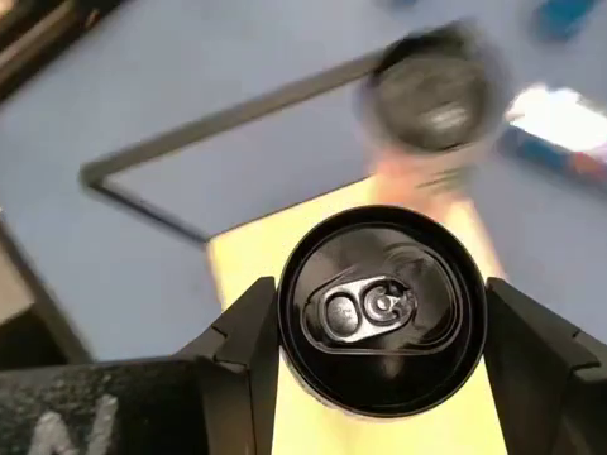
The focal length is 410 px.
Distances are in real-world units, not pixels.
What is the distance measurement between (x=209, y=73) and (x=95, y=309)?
0.849 ft

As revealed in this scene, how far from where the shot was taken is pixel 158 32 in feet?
1.566

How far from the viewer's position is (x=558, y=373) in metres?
0.063

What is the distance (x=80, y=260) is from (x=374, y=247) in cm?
37.7

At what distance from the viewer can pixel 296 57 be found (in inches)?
16.66

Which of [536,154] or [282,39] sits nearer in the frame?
[536,154]

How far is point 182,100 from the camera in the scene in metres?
0.443

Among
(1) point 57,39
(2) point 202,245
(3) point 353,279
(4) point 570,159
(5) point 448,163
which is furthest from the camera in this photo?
(1) point 57,39

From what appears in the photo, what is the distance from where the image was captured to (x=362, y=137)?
1.271 ft

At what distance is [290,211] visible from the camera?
1.070ft

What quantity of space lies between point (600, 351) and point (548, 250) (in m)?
0.301

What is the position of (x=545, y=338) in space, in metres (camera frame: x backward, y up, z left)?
(-0.068, -0.020, -0.043)

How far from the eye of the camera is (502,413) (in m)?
0.083

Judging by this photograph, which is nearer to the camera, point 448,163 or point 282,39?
point 448,163

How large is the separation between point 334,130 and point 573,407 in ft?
1.180

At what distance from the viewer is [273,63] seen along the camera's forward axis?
0.427m

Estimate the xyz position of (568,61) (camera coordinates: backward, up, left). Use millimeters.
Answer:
(-364, 160, -253)

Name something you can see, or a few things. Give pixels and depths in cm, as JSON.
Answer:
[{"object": "pale can", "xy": [380, 310], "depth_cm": 11.5}]
